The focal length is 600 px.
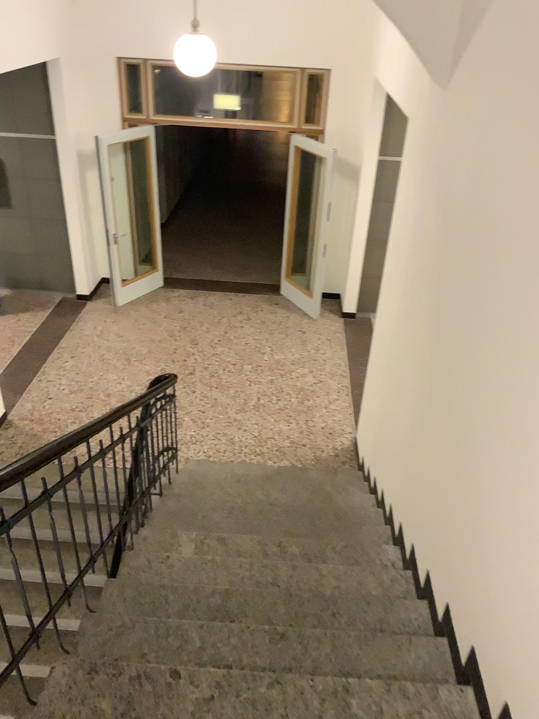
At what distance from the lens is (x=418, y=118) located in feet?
12.1

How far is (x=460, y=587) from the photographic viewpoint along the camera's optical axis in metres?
2.39

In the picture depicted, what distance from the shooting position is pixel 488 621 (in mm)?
2068

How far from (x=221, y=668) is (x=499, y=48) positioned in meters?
2.63

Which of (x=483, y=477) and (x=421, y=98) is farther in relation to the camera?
(x=421, y=98)

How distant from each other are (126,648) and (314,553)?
131 centimetres

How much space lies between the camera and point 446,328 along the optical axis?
112 inches

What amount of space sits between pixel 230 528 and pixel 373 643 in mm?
1426

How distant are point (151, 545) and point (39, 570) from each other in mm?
1157

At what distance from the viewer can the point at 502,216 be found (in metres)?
2.19

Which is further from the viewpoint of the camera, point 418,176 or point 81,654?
point 418,176

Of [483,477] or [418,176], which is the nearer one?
[483,477]

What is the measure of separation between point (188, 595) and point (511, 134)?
93.8 inches

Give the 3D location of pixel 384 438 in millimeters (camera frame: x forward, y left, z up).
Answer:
(4156, -806, -599)

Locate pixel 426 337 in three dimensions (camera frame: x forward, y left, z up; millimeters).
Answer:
(3197, -845, 78)

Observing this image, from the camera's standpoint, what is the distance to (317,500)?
4297mm

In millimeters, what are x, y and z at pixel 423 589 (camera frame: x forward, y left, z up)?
(2938, -763, -1167)

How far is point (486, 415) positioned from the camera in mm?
2244

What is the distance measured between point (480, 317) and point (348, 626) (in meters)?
1.42

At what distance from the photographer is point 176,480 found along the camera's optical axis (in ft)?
15.0

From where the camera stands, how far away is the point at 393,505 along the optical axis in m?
3.71
